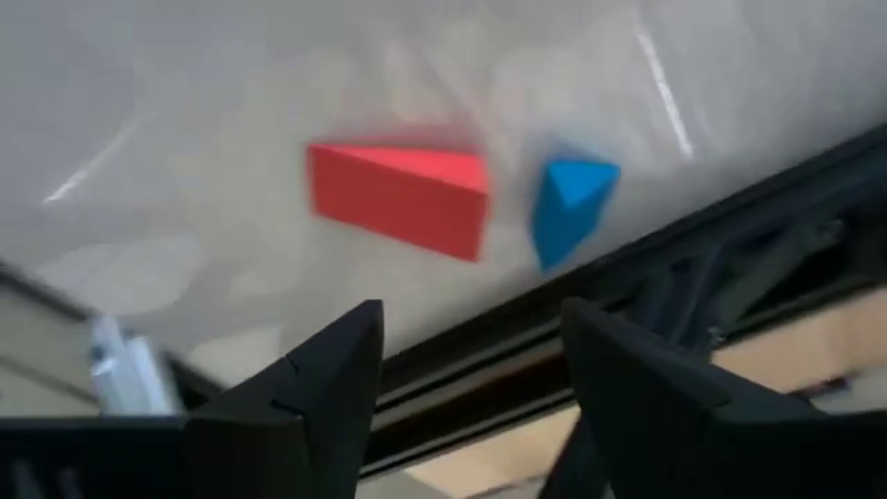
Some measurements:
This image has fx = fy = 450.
(1) The small blue block at pixel [577, 180] — real length? (in centimetres)
Solution: 4
(2) How much is the width of the small blue block at pixel [577, 180]? (in centimetres)
Solution: 2
(3) Give me the longest visible dimension of the red block at pixel [410, 193]. (in centimetres)
Solution: 6
(4) Can I get the width of the red block at pixel [410, 193]? (in centimetres)
Solution: 3
(5) What depth does the camera see the red block at pixel [410, 193] at? (in centimetres)
Solution: 16
